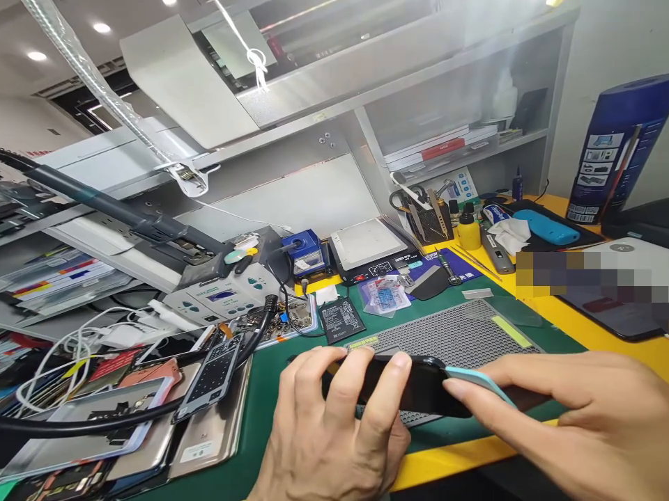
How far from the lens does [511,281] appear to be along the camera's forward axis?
306 mm

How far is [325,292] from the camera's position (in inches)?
17.98

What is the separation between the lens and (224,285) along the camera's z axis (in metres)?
0.417

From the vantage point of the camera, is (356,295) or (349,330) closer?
(349,330)

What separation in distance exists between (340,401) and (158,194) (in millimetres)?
643

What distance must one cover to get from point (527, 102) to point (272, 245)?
1.942 feet

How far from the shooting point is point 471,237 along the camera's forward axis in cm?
37.1

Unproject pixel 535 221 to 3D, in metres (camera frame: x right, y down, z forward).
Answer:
(0.335, -0.064, 0.338)

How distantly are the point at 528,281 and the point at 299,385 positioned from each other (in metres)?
0.341

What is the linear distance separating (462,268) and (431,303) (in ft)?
0.327

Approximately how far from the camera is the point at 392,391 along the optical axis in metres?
0.136

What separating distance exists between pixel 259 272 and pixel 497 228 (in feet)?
1.421

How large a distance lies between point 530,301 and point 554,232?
0.149m

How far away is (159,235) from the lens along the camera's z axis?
0.398 meters

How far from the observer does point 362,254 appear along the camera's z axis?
0.427m

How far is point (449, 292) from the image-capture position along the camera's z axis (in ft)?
1.081

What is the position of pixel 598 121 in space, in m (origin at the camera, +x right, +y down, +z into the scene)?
(0.326, -0.213, 0.242)

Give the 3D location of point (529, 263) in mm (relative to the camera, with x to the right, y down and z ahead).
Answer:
(287, 25, 299)

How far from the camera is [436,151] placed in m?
0.354
